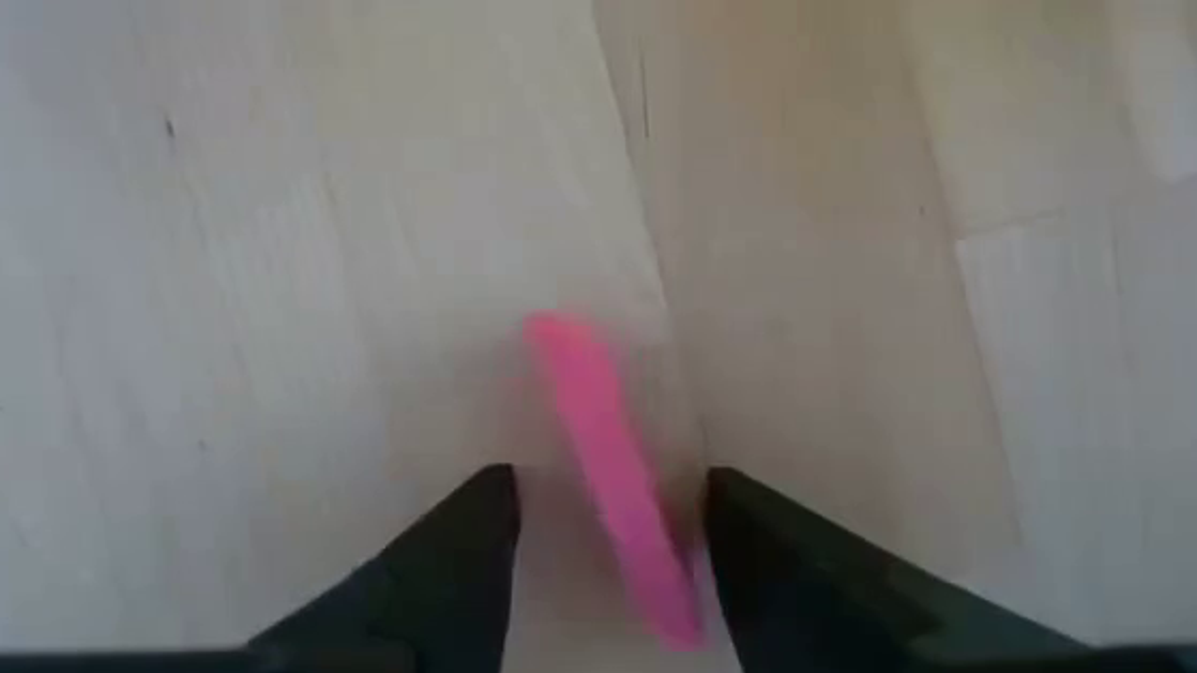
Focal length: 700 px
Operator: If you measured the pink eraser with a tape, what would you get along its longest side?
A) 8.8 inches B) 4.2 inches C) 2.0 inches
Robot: C)
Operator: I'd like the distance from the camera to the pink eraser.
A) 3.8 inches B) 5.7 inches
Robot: A)
